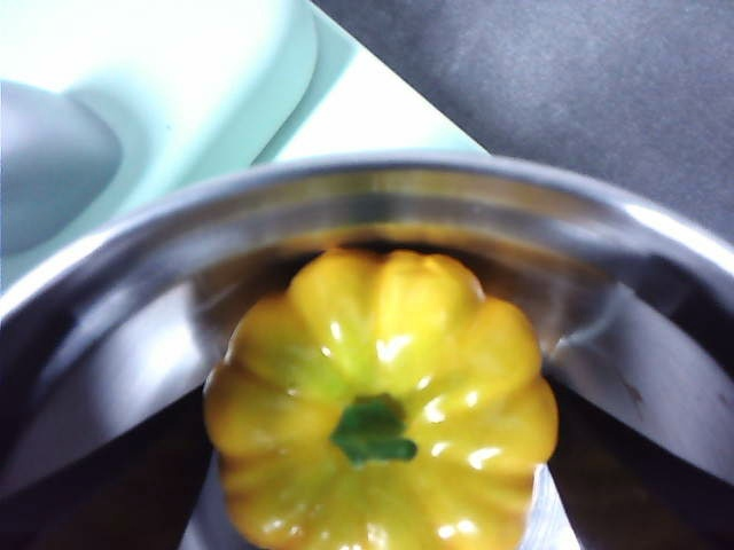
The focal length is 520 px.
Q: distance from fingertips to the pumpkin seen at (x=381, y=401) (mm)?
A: ~13 millimetres.
